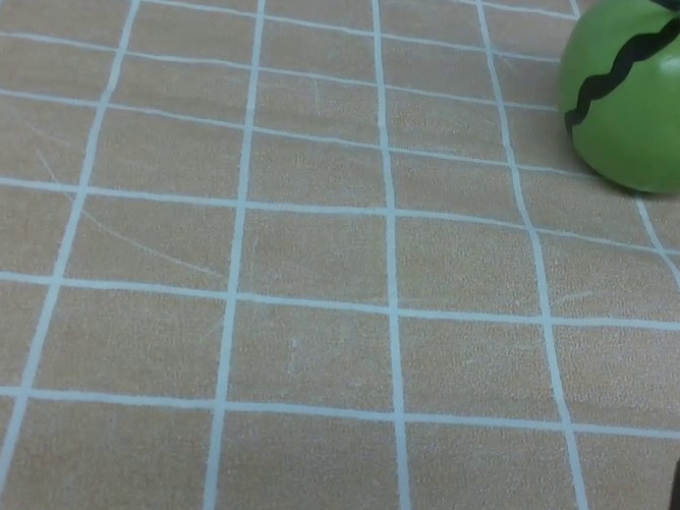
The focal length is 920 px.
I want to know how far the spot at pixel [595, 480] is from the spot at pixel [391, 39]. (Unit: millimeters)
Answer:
213
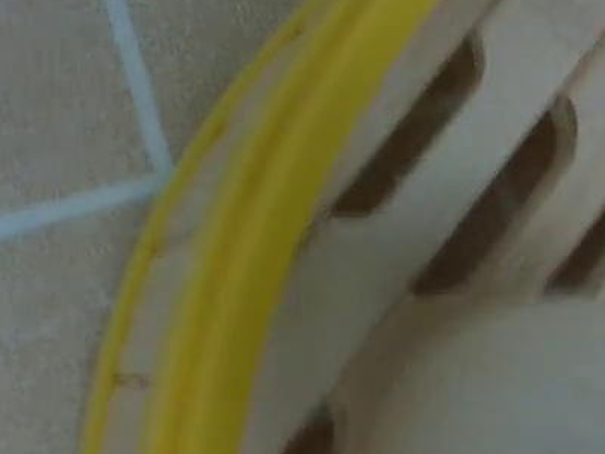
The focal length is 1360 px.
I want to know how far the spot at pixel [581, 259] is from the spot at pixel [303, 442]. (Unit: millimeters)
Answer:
45
